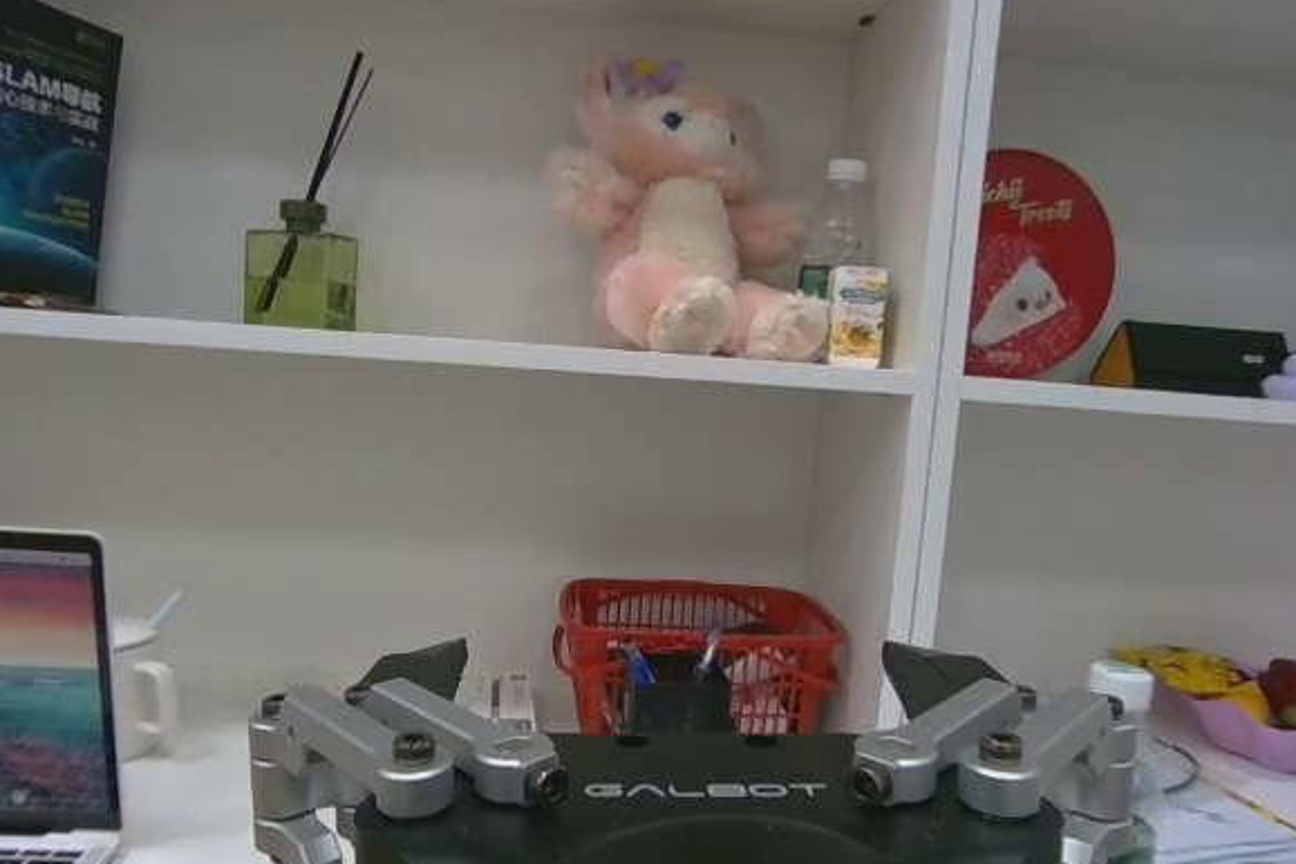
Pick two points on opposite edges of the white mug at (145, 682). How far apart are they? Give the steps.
Physical size ≈ 10.5 cm
Opposite edges: (145, 621), (145, 753)
Size in the image = 753 − 621 = 132 px
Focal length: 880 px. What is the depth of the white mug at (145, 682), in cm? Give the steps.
Depth = focal length × physical size / size in the image = 880 × 10.5 / 132 = 70.0 cm
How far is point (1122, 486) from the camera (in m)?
0.94
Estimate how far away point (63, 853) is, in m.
0.54
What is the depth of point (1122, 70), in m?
0.87
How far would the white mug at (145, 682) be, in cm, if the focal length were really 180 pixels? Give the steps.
Depth = focal length × physical size / size in the image = 180 × 10.5 / 132 = 14.3 cm
